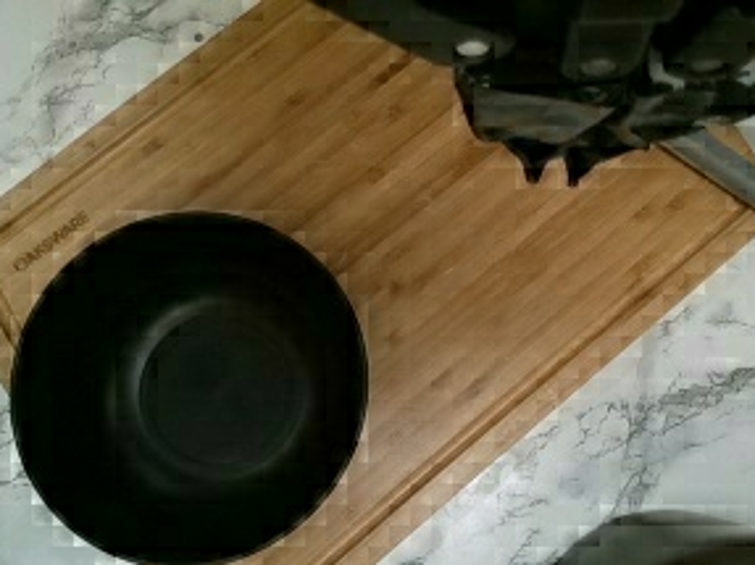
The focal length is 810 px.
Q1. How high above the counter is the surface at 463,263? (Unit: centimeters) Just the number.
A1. 1.5

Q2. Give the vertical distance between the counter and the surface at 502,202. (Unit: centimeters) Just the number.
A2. 1.5

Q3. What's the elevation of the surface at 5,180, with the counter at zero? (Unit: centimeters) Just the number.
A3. 0.0

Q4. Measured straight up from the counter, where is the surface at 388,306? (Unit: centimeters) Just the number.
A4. 1.6

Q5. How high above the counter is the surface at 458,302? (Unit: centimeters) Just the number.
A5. 1.5

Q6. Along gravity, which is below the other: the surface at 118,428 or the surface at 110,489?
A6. surface at 118,428

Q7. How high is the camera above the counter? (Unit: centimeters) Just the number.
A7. 47.1

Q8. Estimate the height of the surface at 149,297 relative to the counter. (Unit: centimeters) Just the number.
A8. 3.5

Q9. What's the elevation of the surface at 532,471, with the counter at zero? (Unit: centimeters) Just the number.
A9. 0.0

